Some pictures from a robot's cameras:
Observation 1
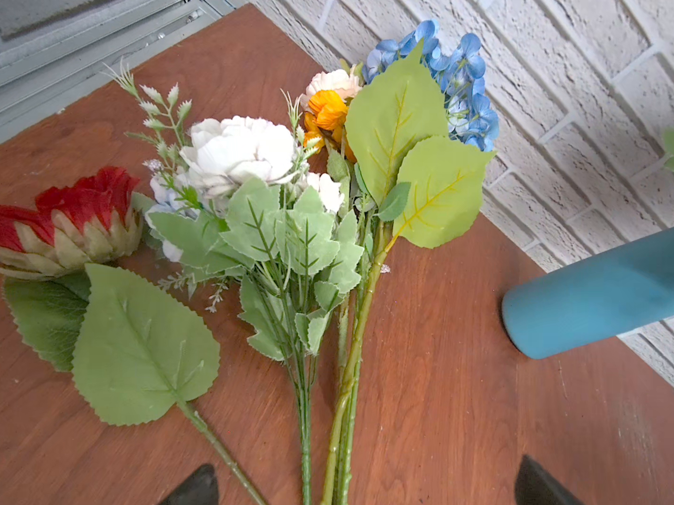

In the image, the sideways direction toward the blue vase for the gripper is right.
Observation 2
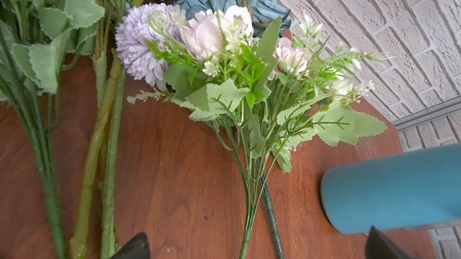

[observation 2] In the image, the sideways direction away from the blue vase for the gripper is left.
